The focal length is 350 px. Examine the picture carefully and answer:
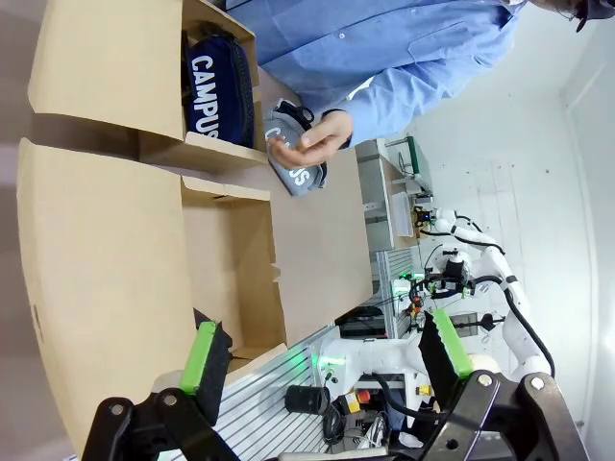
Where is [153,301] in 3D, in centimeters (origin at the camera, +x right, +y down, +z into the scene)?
(-13.5, 5.7, 28.2)

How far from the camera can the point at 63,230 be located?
0.199 meters

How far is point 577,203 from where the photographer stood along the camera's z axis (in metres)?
3.113

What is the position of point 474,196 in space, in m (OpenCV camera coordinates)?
(1.909, -0.450, 3.668)

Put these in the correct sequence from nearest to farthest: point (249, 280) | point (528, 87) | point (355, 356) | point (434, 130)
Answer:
point (249, 280) < point (355, 356) < point (528, 87) < point (434, 130)

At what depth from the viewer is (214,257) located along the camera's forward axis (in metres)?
0.518

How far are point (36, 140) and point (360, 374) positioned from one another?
1.043m

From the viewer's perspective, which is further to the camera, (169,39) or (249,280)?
(249,280)

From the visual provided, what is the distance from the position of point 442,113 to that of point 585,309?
2900mm

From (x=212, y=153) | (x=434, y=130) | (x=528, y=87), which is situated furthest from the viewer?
(x=434, y=130)

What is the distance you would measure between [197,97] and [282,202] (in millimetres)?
323

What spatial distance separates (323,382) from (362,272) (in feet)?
1.251

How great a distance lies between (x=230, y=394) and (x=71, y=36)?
700mm

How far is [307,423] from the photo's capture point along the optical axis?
964 mm

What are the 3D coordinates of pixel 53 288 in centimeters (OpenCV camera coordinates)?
(-16.6, 3.5, 18.3)

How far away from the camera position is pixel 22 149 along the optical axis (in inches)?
6.35

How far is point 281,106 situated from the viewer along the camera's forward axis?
63.0 centimetres

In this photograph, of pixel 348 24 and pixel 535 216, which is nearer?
pixel 348 24

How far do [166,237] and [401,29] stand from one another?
1.961ft

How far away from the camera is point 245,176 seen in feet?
2.018

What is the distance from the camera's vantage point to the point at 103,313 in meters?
0.222

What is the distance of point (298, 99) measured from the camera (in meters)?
0.858

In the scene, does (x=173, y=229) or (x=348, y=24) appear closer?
(x=173, y=229)
